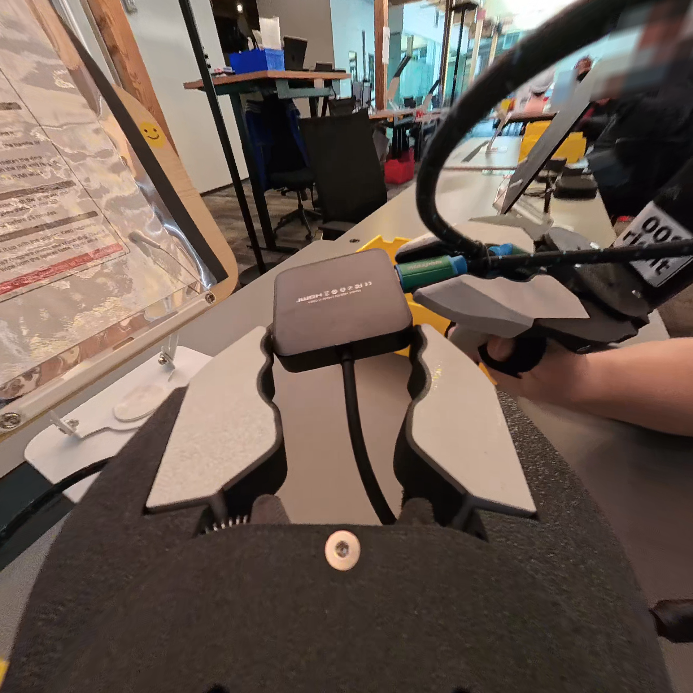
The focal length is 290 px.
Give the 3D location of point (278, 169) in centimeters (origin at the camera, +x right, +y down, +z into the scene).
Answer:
(-64.8, -169.8, 278.3)

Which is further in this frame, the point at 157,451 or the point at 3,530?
the point at 3,530

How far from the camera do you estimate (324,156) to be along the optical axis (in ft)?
4.292

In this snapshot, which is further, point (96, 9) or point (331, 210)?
point (96, 9)

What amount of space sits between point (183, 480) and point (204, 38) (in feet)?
21.171

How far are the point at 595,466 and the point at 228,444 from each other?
0.378 metres

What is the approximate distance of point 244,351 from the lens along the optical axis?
0.105 m

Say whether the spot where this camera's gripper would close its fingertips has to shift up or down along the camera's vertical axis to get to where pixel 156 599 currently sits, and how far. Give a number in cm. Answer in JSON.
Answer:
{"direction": "down", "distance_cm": 4.6}

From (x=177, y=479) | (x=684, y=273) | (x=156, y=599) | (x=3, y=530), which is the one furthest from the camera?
(x=3, y=530)

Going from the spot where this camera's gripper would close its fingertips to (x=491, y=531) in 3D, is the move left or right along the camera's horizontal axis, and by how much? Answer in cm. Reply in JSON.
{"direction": "right", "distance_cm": 2.9}

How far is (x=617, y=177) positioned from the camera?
1525mm

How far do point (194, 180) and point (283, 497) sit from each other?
563.8cm

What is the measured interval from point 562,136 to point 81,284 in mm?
791

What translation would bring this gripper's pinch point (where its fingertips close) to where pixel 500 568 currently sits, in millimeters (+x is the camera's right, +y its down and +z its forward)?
(27, 45, -96)

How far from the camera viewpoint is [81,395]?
0.427m

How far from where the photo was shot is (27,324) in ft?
0.766

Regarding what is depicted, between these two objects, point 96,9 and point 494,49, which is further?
point 494,49

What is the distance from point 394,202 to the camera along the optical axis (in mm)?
1254

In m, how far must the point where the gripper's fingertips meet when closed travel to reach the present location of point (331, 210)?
1.377

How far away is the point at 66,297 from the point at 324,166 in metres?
1.319

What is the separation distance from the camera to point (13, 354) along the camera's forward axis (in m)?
0.226

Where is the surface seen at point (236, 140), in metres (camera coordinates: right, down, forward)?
(-1.862, -3.506, 4.942)

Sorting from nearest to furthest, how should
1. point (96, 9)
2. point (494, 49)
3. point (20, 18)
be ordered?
1. point (20, 18)
2. point (96, 9)
3. point (494, 49)

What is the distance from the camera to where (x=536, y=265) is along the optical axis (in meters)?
0.142

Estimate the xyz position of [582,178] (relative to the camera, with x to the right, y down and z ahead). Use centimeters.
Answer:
(93.2, -66.4, 114.8)

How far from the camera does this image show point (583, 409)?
0.252 m

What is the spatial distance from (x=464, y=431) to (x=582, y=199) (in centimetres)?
143.2
